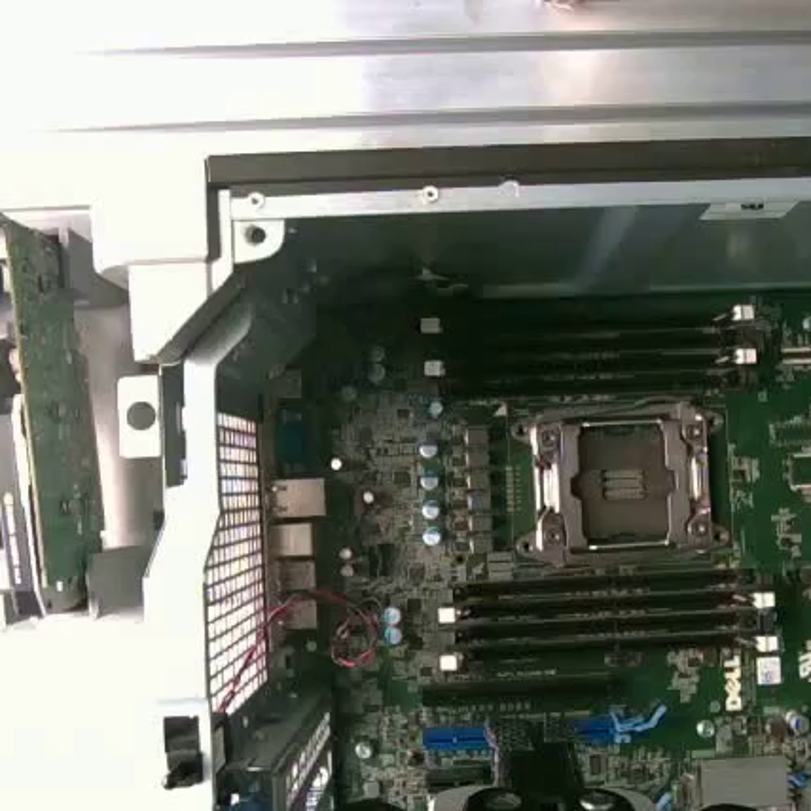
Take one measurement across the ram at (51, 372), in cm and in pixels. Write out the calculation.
Real size ~ 16.4 cm
Edge pixels: (35, 230), (78, 609)
Size in the image = sqrt((78 - 35)**2 + (609 - 230)**2) = 381 px
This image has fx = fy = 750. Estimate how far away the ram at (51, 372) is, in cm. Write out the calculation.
Distance from the camera = focal length * real size / size in the image = 750 * 16.4 / 381 = 32.3 cm
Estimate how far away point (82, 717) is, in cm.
36.9
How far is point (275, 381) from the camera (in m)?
0.335
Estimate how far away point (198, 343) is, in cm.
22.5
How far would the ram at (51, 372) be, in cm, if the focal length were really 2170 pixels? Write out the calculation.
Distance from the camera = focal length * real size / size in the image = 2170 * 16.4 / 381 = 93.4 cm
